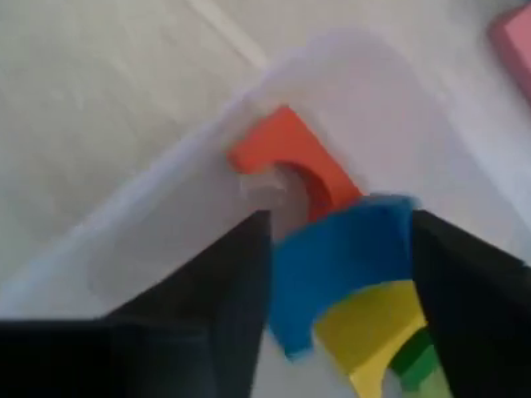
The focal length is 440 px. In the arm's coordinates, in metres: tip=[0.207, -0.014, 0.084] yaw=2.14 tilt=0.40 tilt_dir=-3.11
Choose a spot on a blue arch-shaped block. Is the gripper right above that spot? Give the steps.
Blue arch-shaped block: at (346, 256)
Spot straight below the gripper: (323, 219)
Gap right in the picture ~ 0.006 m
Gap up in the picture ~ -0.011 m
Picture right, in the arm's axes = (cos(yaw), sin(yaw)) = (cos(2.14), sin(2.14)) = (-0.539, 0.842)
Picture up, in the arm's axes = (-sin(yaw), cos(yaw)) = (-0.842, -0.539)
Move = gap right * picture right + gap up * picture up = 0.006 * (-0.539, 0.842) + (-0.011) * (-0.842, -0.539) = (0.006, 0.011) m
Target = tip + move = (0.207, -0.014) + (0.006, 0.011) = (0.213, -0.003) m
Distance to move = sqrt(0.006**2 + 0.011**2) = 0.013 m
Lined up (within 0.02 m)? 0.013 < 0.02, so yes
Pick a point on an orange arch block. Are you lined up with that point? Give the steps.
Orange arch block: at (281, 143)
Spot straight below the gripper: (323, 219)
Gap right in the picture ~ -0.007 m
Gap up in the picture ~ 0.025 m
Picture right, in the arm's axes = (cos(yaw), sin(yaw)) = (cos(2.14), sin(2.14)) = (-0.539, 0.842)
Picture up, in the arm's axes = (-sin(yaw), cos(yaw)) = (-0.842, -0.539)
Move = gap right * picture right + gap up * picture up = -0.007 * (-0.539, 0.842) + 0.025 * (-0.842, -0.539) = (-0.017, -0.019) m
Target = tip + move = (0.207, -0.014) + (-0.017, -0.019) = (0.190, -0.033) m
Distance to move = sqrt((-0.017)**2 + (-0.019)**2) = 0.025 m
Lined up (within 0.02 m)? 0.025 >= 0.02, so no
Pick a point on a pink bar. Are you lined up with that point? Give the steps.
Pink bar: at (529, 47)
Spot straight below the gripper: (323, 219)
Gap right in the picture ~ 0.125 m
Gap up in the picture ~ 0.074 m
Picture right, in the arm's axes = (cos(yaw), sin(yaw)) = (cos(2.14), sin(2.14)) = (-0.539, 0.842)
Picture up, in the arm's axes = (-sin(yaw), cos(yaw)) = (-0.842, -0.539)
Move = gap right * picture right + gap up * picture up = 0.125 * (-0.539, 0.842) + 0.074 * (-0.842, -0.539) = (-0.130, 0.065) m
Target = tip + move = (0.207, -0.014) + (-0.130, 0.065) = (0.077, 0.051) m
Distance to move = sqrt((-0.130)**2 + 0.065**2) = 0.145 m
Lined up (within 0.02 m)? 0.145 >= 0.02, so no
